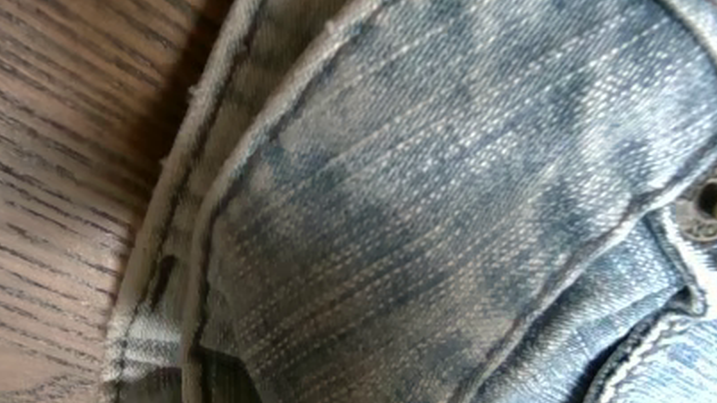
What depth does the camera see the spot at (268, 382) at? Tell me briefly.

The spot at (268, 382) lies at roughly 7.9 centimeters from the camera.

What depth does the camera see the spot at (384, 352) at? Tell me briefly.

The spot at (384, 352) lies at roughly 8.1 centimeters from the camera.

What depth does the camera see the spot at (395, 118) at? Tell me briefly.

The spot at (395, 118) lies at roughly 7.5 centimeters from the camera.

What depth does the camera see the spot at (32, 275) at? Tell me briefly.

The spot at (32, 275) lies at roughly 8.2 centimeters from the camera.

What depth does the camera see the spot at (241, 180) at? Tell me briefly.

The spot at (241, 180) lies at roughly 7.5 centimeters from the camera.

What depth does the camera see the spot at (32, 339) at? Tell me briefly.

The spot at (32, 339) lies at roughly 8.8 centimeters from the camera.

